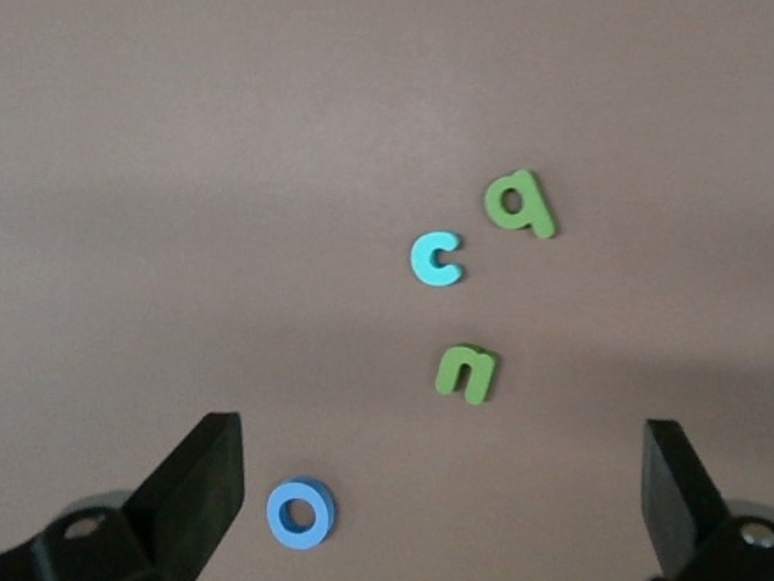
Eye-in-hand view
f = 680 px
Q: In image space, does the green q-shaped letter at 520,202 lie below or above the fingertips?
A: Above
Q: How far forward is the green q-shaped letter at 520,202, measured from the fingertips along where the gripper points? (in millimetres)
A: Roughly 152 mm
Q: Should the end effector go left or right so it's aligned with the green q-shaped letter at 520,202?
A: Right
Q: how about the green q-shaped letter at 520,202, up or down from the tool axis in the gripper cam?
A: Up
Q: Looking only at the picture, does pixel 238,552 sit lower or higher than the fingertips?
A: Lower
